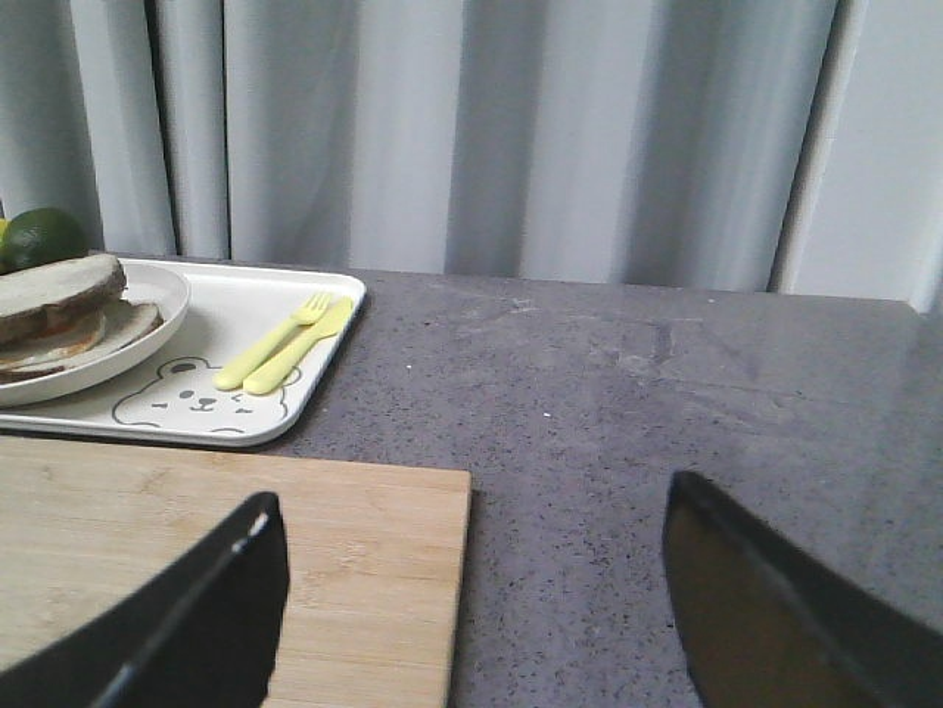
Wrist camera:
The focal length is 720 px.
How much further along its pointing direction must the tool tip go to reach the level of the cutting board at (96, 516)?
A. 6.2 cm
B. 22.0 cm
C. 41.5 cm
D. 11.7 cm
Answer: B
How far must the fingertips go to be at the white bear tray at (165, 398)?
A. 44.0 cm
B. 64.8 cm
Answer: A
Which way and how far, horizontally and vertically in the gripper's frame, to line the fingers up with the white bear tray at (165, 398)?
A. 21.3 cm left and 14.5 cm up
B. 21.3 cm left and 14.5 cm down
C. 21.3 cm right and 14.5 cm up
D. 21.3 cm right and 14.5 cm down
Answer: B
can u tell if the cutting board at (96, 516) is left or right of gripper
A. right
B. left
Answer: B
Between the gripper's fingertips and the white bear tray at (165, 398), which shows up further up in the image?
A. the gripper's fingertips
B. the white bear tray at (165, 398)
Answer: B
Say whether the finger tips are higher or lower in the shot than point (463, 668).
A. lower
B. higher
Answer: B
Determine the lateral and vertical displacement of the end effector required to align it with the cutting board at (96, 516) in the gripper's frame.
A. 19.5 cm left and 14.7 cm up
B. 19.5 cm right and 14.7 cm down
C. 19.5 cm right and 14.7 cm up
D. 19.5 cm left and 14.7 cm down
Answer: D
